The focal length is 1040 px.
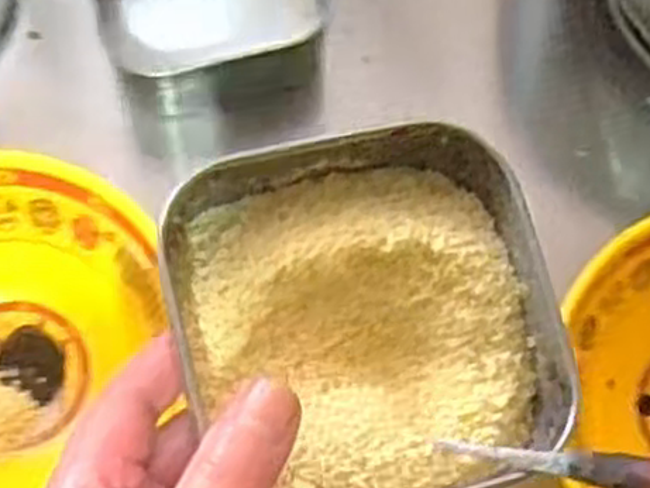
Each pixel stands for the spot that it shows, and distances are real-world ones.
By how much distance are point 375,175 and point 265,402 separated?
9.6 cm

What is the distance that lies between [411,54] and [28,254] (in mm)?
329

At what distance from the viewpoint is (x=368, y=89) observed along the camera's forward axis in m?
0.716

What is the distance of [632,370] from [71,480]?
28.9cm

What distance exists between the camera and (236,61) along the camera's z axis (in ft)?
1.664

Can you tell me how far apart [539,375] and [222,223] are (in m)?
0.109

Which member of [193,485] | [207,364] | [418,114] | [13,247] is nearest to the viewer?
[193,485]

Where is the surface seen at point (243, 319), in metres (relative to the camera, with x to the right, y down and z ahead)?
(-0.024, 0.022, 0.304)

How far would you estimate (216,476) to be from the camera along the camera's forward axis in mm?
261

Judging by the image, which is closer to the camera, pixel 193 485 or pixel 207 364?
pixel 193 485

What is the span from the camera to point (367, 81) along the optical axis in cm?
71.6

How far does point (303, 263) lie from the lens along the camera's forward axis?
1.003 feet

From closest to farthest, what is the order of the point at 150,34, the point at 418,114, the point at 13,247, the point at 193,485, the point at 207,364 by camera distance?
the point at 193,485 < the point at 207,364 < the point at 13,247 < the point at 150,34 < the point at 418,114

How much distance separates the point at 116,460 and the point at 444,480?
9.6cm

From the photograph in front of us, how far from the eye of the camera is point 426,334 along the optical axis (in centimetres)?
32.4

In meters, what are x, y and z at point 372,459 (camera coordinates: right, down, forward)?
(0.014, 0.061, 0.290)

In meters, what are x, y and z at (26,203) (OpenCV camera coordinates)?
(-0.133, -0.018, 0.465)

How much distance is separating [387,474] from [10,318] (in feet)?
0.852

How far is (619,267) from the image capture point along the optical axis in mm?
453

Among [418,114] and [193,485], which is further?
[418,114]

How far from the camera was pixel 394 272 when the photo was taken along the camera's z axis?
32.1 cm

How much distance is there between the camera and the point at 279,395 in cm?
27.0
